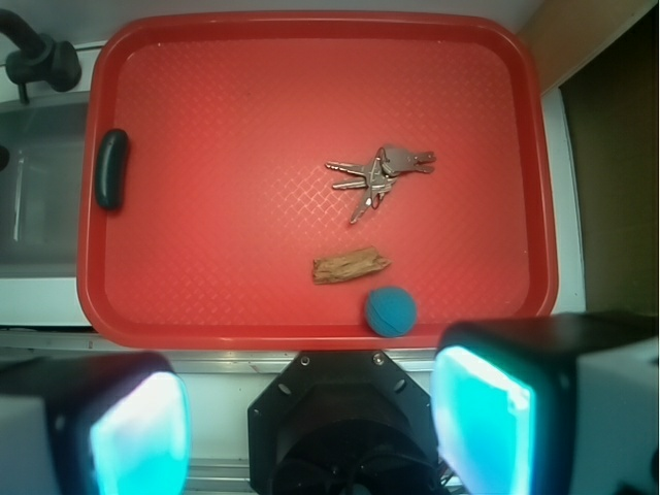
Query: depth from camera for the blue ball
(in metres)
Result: 0.261 meters
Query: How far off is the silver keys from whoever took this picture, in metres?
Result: 0.299 meters
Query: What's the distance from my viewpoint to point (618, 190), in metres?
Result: 0.260 meters
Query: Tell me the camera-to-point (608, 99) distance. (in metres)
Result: 0.261 meters
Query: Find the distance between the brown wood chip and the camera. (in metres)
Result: 0.288 meters
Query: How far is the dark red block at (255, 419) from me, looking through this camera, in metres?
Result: not in the image
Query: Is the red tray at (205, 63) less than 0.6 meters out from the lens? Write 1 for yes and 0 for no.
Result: 1
